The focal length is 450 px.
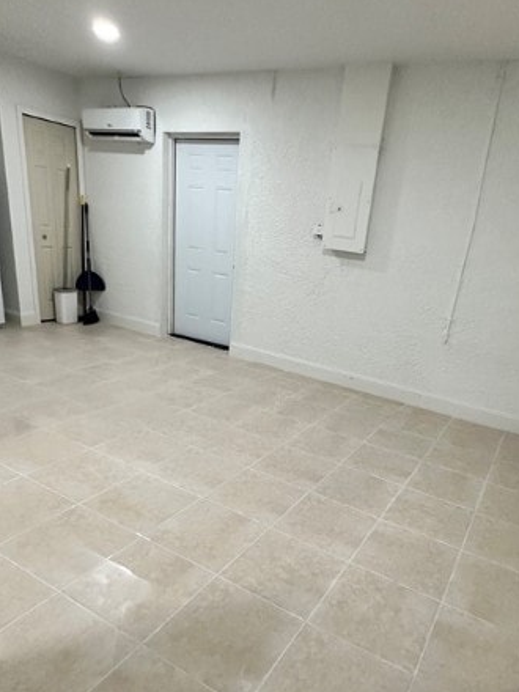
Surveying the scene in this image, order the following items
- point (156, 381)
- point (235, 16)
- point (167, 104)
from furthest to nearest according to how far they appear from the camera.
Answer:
point (167, 104), point (156, 381), point (235, 16)

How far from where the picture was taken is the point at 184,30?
364 centimetres

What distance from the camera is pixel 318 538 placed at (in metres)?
2.04

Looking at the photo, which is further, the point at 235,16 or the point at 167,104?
the point at 167,104

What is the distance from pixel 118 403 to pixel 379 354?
2.24 metres

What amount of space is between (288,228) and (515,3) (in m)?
2.24

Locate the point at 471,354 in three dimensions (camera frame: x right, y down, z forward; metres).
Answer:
(1.75, 0.10, 3.57)

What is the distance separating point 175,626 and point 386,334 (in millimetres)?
3036

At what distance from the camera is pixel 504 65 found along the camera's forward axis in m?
3.29

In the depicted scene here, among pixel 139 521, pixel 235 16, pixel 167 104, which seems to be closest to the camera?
pixel 139 521

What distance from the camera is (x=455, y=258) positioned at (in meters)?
3.59

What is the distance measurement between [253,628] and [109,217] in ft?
16.5

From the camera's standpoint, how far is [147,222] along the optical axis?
5297 mm

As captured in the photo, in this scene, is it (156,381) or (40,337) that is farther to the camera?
(40,337)

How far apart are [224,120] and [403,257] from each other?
2.19 metres

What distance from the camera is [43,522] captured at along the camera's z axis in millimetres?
2068

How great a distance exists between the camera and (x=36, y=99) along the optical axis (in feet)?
17.0

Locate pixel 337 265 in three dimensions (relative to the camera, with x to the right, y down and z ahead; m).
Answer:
(0.73, -0.68, 4.15)

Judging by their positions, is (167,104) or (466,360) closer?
(466,360)

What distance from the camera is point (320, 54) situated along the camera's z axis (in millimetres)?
3705

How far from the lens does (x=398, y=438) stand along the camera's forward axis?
10.6ft

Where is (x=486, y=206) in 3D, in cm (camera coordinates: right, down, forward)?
(173, -101, 343)

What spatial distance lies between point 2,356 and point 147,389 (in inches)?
60.3
